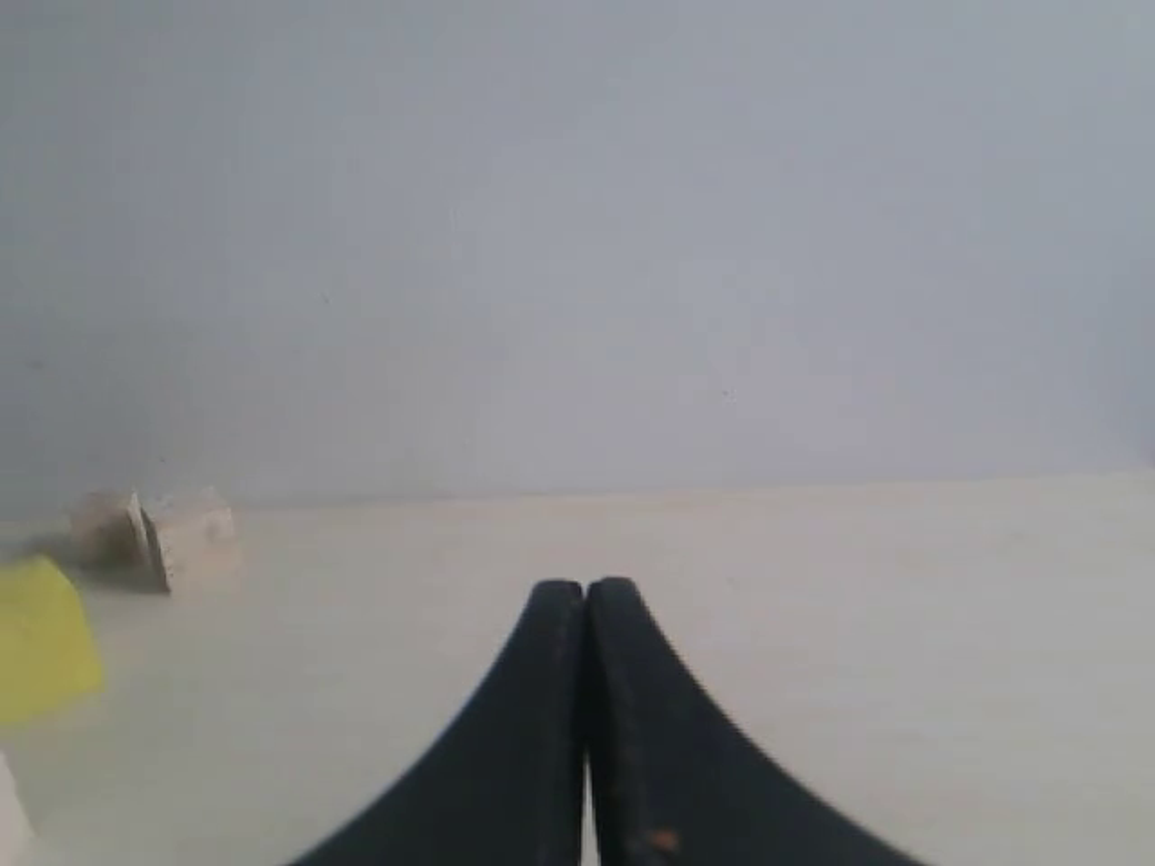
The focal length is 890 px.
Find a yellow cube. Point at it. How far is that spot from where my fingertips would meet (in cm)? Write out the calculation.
Where the fingertips would meet: pixel (586, 648), depth ≈ 12.0 cm
Yellow cube: pixel (49, 663), depth ≈ 49.6 cm
Ahead = object depth - fingertip depth = 49.6 - 12.0 = 37.6 cm
Right of the fingertips ≈ -29.2 cm
Down from the fingertips ≈ 11.2 cm
Total distance = √(ahead² + right² + down²) = √(37.6² + (-29.2)² + 11.2²) = 48.9 cm
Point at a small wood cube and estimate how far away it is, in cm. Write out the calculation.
Pixel: (190, 531)
Opposite edges: (180, 495), (201, 581)
Span in pixels = √((201 - 180)² + (581 - 495)²) = 89 px
Physical span ≈ 6.2 cm
Depth = focal length · physical span / span in pixels = 890 · 6.2 / 89 = 62.0 cm
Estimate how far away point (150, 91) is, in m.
0.63
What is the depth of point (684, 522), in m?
0.66
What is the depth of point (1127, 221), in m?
0.64
